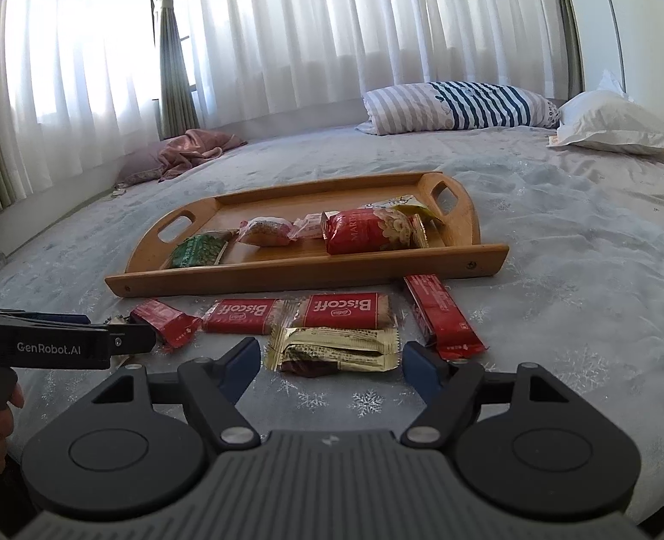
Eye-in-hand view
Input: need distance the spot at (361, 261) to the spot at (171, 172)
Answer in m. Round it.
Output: ~1.08 metres
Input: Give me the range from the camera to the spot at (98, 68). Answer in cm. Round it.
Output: Somewhere near 93 centimetres.
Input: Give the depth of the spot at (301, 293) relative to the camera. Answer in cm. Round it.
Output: I'd say 25 centimetres.
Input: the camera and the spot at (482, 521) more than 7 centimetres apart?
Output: No
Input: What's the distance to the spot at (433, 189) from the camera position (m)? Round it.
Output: Somewhere near 0.37 metres.
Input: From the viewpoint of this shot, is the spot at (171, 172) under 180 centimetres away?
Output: Yes
